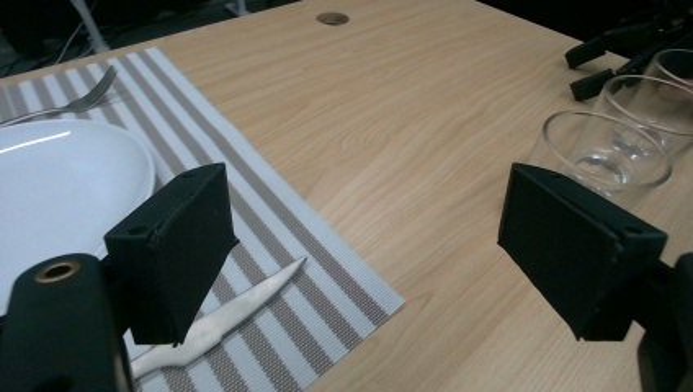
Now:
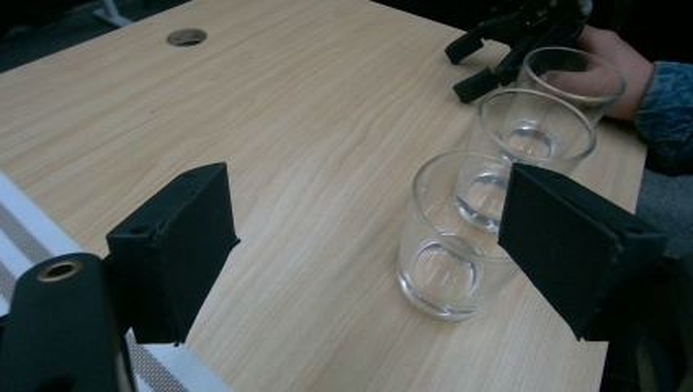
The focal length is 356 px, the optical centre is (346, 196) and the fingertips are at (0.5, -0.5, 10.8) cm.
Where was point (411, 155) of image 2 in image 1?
[523, 133]
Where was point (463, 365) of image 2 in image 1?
[542, 306]
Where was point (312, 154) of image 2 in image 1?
[436, 118]
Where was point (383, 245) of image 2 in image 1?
[492, 193]
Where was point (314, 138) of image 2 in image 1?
[438, 106]
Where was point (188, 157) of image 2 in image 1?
[333, 104]
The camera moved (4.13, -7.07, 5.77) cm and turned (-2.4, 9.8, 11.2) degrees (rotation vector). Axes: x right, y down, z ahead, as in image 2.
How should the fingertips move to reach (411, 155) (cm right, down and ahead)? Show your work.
Match in image 1: (523, 133)
Lens distortion: small
Corrected for the turn = (523, 133) rotated by (2.4, -9.8, -11.2) degrees = (438, 96)
Parallax in y = 96 - 155 = -59 px
Pixels from centre = 96 - 196 = -100 px
Depth = (focal length · move down - pixels from centre · move ahead) / parallax = (356 · (-7.07) - (-100) · 5.77) / (-59) = (-2516.92 - (-577)) / (-59) = -1939.92 / (-59) = 32.9 cm
Right of the camera = (x - centre x) · depth / focal length = (411 - 346) · 32.9 / 356 = 6.0 cm
Down from the camera = (y - centre y) · depth / focal length = (155 - 196) · 32.9 / 356 = -3.8 cm
Offset = (right, down, depth) - fingertips = (6.0, -3.8, 32.9) - (0.5, -0.5, 10.8) = (5.5, -3.3, 22.1) cm
If I closed now, would that point be between the fingertips? no
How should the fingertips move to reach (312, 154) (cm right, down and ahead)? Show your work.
Match in image 1: (436, 118)
Lens distortion: small
Corrected for the turn = (436, 118) rotated by (2.4, -9.8, -11.2) degrees = (356, 94)
Parallax in y = 94 - 154 = -60 px
Pixels from centre = 94 - 196 = -102 px
Depth = (focal length · move down - pixels from centre · move ahead) / parallax = (356 · (-7.07) - (-102) · 5.77) / (-60) = (-2516.92 - (-588.54)) / (-60) = -1928.38 / (-60) = 32.1 cm
Right of the camera = (x - centre x) · depth / focal length = (312 - 346) · 32.1 / 356 = -3.1 cm
Down from the camera = (y - centre y) · depth / focal length = (154 - 196) · 32.1 / 356 = -3.8 cm
Offset = (right, down, depth) - fingertips = (-3.1, -3.8, 32.1) - (0.5, -0.5, 10.8) = (-3.6, -3.3, 21.3) cm
If I closed now, would that point be between the fingertips? no
